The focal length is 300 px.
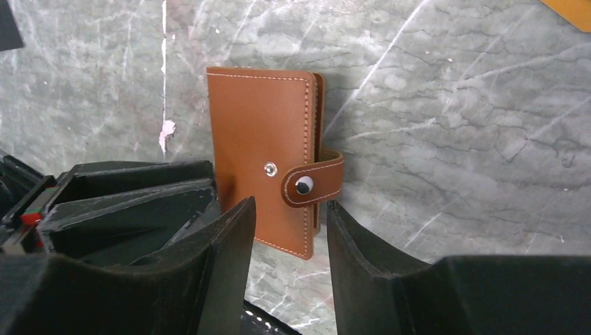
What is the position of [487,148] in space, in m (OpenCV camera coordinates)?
(0.087, -0.008, 0.140)

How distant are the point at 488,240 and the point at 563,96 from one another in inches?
2.94

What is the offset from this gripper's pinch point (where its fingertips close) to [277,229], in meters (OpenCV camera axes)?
(-0.008, 0.019, 0.029)

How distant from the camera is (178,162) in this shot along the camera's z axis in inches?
7.80

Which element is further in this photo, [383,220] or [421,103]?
[383,220]

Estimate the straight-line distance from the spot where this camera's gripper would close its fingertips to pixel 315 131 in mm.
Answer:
41

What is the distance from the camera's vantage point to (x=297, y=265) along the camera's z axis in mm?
219

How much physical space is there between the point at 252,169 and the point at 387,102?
3.22 inches

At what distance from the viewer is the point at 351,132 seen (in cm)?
16.7

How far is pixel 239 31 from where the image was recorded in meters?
0.175

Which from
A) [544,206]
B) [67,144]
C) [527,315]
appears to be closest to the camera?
[527,315]

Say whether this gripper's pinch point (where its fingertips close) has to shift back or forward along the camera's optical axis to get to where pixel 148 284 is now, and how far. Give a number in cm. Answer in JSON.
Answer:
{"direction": "back", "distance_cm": 10.3}

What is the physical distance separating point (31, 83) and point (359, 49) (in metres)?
0.322

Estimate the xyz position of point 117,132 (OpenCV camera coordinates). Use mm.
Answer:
(-158, -28, 258)

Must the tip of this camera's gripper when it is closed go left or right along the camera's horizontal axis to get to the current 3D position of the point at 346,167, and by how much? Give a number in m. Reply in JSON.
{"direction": "right", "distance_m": 0.032}

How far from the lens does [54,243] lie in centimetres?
14.5

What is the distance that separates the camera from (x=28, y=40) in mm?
267

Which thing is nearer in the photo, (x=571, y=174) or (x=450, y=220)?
(x=571, y=174)

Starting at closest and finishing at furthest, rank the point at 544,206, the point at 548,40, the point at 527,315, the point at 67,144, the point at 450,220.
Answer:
the point at 527,315 < the point at 548,40 < the point at 544,206 < the point at 450,220 < the point at 67,144

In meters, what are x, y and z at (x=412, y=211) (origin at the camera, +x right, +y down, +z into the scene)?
(0.062, 0.025, 0.167)

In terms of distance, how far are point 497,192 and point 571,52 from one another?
0.211 ft

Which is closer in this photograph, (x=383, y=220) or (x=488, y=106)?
(x=488, y=106)

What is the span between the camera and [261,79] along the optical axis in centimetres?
15.1

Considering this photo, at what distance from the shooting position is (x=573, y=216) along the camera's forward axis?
0.442 ft

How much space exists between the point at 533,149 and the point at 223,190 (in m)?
0.166

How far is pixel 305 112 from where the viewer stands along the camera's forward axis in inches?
5.68

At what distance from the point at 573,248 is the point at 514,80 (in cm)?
8.4
